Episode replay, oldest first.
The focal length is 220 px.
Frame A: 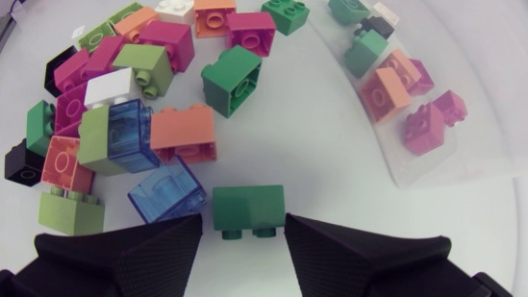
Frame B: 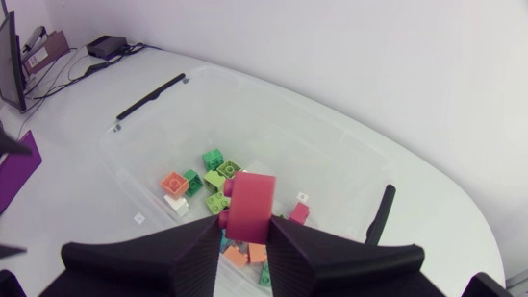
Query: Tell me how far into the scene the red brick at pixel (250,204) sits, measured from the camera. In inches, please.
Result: 4
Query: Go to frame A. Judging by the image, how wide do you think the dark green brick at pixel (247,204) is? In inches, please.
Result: 1
